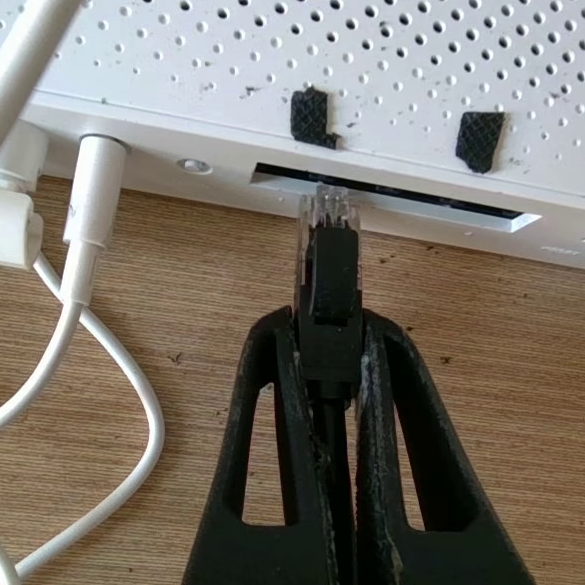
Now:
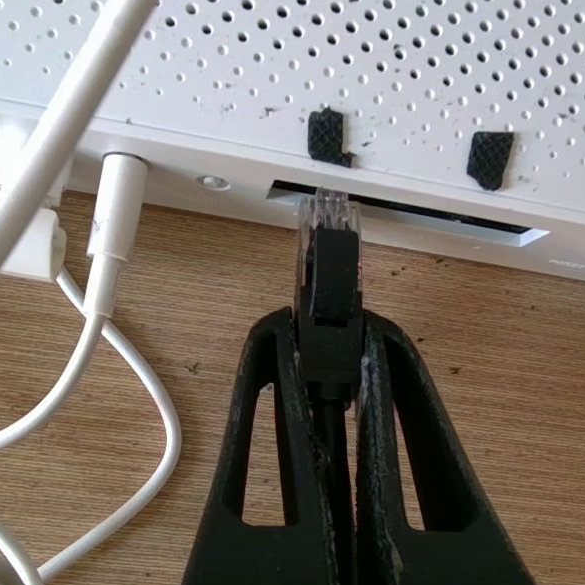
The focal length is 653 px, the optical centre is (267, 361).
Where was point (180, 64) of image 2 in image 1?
[157, 42]
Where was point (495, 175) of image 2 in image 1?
[485, 157]
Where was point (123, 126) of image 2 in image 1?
[98, 106]
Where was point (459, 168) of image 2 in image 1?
[447, 150]
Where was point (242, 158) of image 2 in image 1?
[223, 140]
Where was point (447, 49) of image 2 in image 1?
[435, 26]
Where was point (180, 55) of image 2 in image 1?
[157, 32]
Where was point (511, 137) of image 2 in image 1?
[501, 117]
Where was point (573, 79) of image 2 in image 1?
[565, 58]
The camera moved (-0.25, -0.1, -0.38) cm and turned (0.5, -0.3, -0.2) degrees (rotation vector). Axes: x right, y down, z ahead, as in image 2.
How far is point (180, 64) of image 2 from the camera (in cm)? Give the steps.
In image 1: (157, 42)
Lens distortion: small
With the camera's turn undone = (157, 42) rotated by (-0.5, 0.3, 0.2) degrees = (162, 49)
Disparity in x = 162 - 180 = -18 px
Pixels from centre = 162 - 267 = -105 px
Depth = (focal length · move right - pixels from centre · move ahead) / disparity = (653 · (-0.25) - (-105) · (-0.38)) / (-18) = (-163.25 - 39.9) / (-18) = -203.15 / (-18) = 11.3 cm
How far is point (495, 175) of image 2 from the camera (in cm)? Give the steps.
In image 1: (485, 157)
Lens distortion: small
With the camera's turn undone = (485, 157) rotated by (-0.5, 0.3, 0.2) degrees = (489, 164)
Disparity in y = 164 - 175 = -11 px
Pixels from centre = 164 - 361 = -197 px
Depth = (focal length · move down - pixels from centre · move ahead) / disparity = (653 · (-0.1) - (-197) · (-0.38)) / (-11) = (-65.3 - 74.86) / (-11) = -140.16 / (-11) = 12.7 cm
